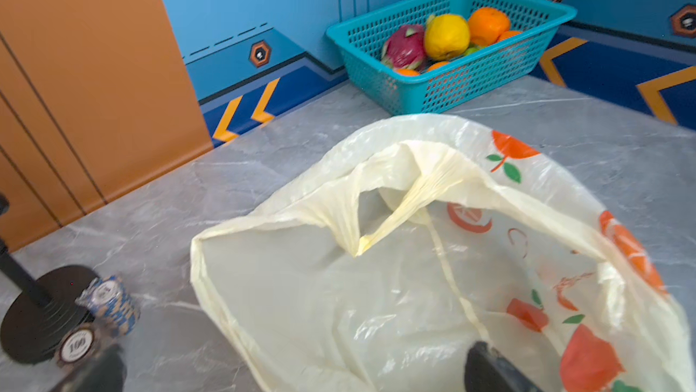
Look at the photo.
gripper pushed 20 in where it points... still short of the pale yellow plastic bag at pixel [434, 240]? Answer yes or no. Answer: No
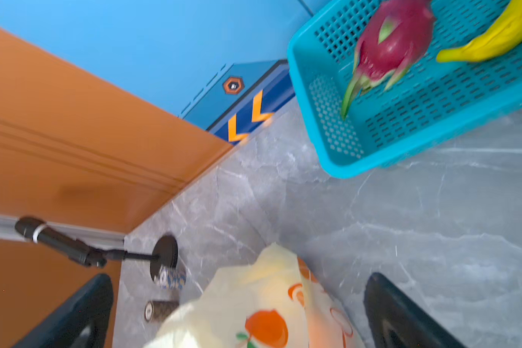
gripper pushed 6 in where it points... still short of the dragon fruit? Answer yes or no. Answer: Yes
